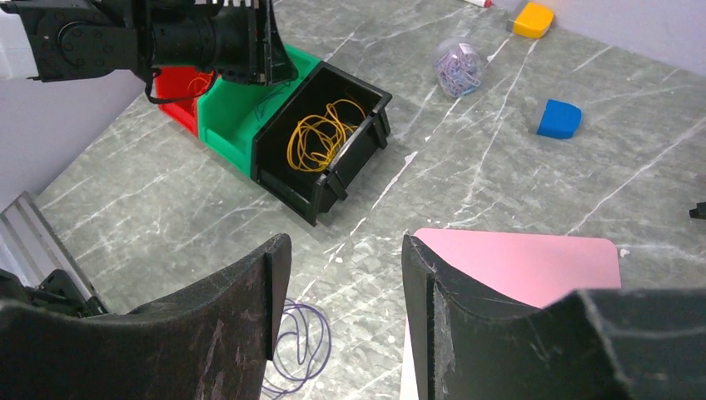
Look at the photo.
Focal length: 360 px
Input: fingertips—the black bin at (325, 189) distance (inches)? Answer in JSON.
Output: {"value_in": 11.3}
Input: Which is nearer the gripper, the blue block or the pink clipboard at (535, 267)? Answer in JSON.
Output: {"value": "pink clipboard"}
